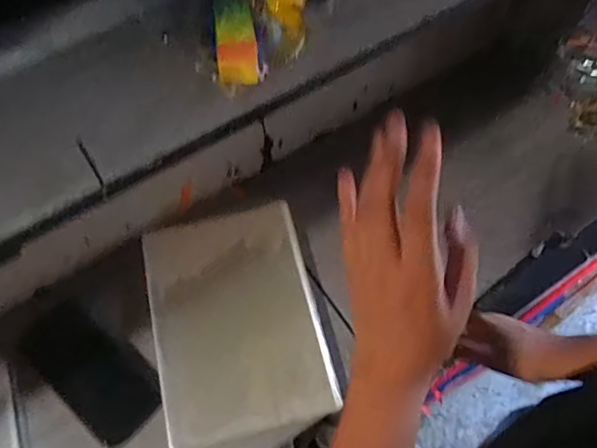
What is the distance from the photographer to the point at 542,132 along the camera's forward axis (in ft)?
2.330

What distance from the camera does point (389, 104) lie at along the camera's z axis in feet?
2.316

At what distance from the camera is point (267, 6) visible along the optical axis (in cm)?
41.6

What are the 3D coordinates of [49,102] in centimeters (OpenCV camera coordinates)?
(-19.0, -9.3, 38.6)

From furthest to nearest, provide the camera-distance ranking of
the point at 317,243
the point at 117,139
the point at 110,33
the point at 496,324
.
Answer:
the point at 317,243 > the point at 496,324 > the point at 110,33 > the point at 117,139

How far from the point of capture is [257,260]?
24.75 inches

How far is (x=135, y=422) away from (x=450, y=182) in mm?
530

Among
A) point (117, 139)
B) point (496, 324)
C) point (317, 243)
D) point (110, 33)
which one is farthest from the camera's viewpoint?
point (317, 243)

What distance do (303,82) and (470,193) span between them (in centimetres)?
44.1

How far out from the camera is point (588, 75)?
24.46 inches

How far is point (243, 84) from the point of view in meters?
0.381

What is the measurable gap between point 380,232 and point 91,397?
0.392 meters

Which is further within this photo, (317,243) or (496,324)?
(317,243)

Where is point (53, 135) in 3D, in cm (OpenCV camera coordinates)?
(-18.0, -6.5, 37.1)

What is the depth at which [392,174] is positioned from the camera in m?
0.297

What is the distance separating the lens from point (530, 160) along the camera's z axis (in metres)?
0.724

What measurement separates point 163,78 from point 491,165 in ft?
1.709

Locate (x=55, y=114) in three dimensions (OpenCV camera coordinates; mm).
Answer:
(-182, -82, 380)

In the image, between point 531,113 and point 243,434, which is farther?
point 531,113

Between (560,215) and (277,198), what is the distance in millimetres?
414

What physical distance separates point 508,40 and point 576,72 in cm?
14.0

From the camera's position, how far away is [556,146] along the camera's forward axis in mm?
711

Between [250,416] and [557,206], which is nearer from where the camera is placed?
[250,416]
